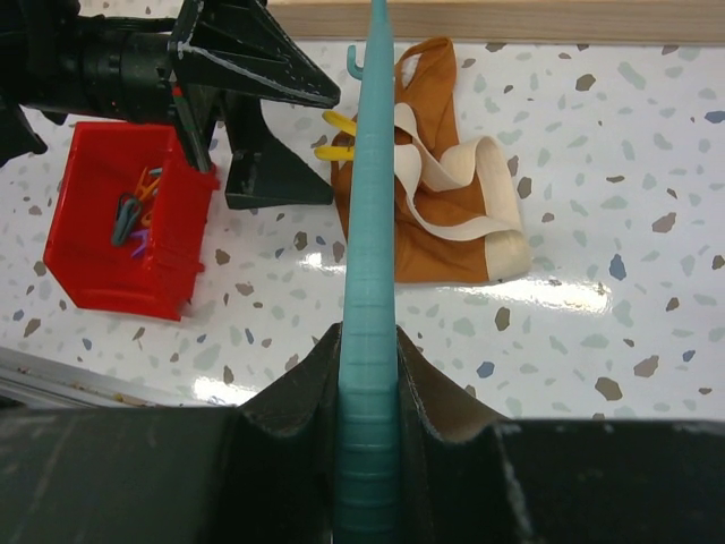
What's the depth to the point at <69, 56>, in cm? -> 25.9
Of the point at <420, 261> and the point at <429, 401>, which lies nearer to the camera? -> point at <429, 401>
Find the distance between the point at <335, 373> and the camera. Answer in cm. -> 10.1
